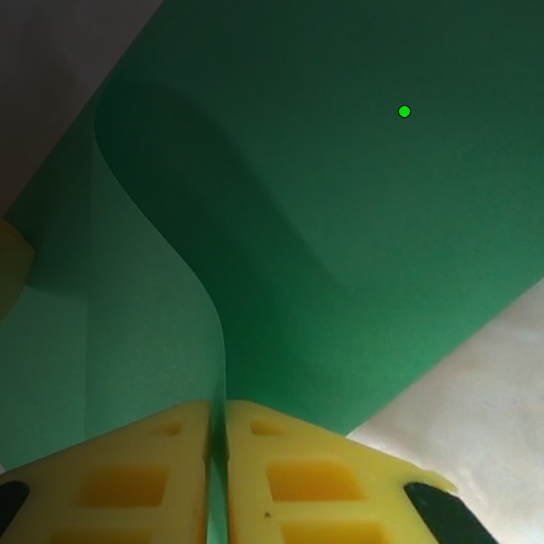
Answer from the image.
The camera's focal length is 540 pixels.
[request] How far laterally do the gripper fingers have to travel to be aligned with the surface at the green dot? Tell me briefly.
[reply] My estimate is 36 mm to the right.
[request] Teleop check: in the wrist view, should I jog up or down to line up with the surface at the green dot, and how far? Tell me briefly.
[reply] That's 47 mm up, gripper frame.
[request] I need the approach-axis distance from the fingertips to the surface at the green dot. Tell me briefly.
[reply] Roughly 32 mm.
